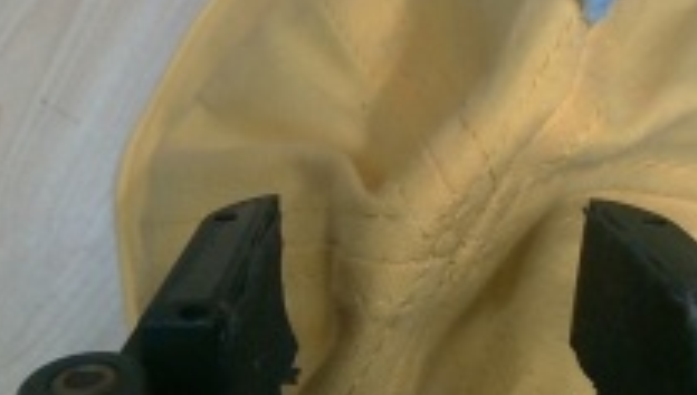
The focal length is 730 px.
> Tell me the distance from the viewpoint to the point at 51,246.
23.6 cm
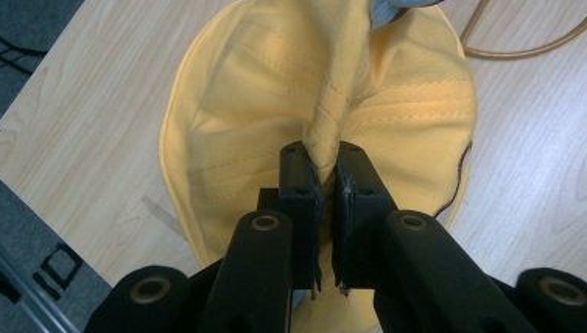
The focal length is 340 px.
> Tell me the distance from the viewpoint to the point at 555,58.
26.0 cm
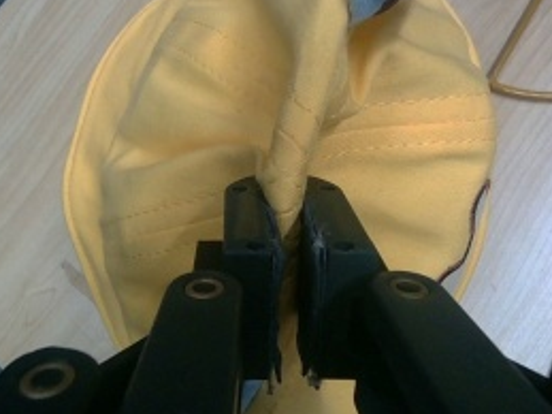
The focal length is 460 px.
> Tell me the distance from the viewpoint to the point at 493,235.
28.1 cm
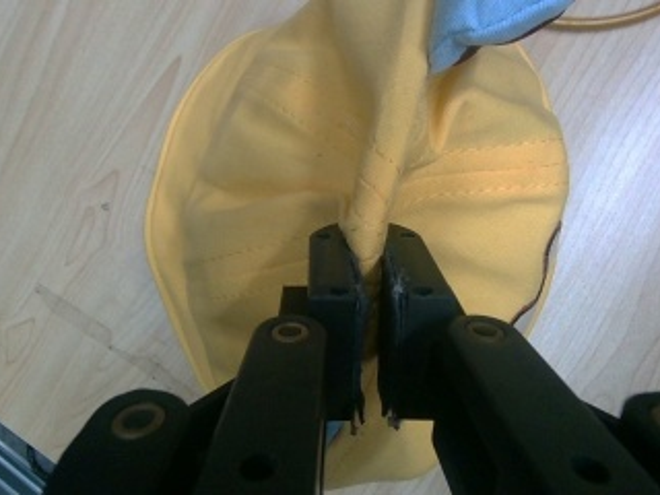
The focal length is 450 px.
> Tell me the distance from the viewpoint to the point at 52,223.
25.5 cm
